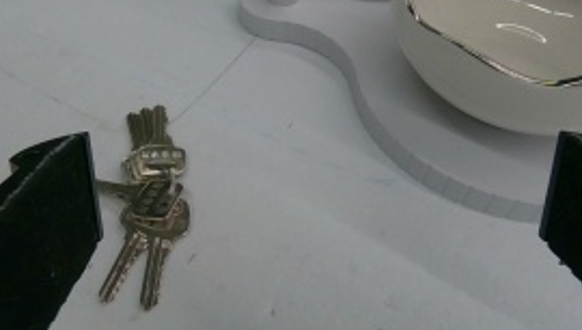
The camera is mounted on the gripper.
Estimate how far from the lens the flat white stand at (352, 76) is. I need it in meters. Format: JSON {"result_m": 0.265}
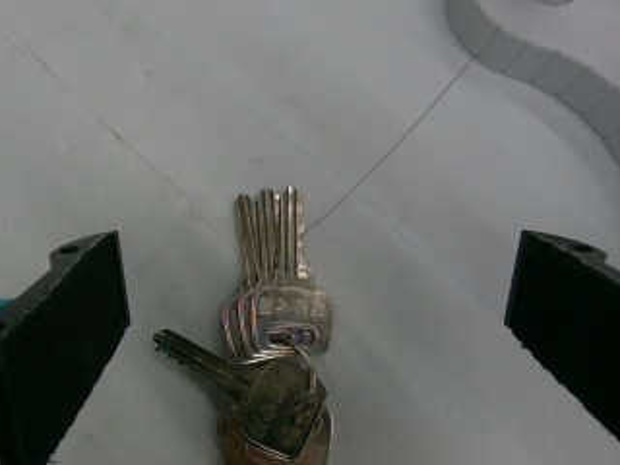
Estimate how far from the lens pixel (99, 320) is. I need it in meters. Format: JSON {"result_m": 0.081}
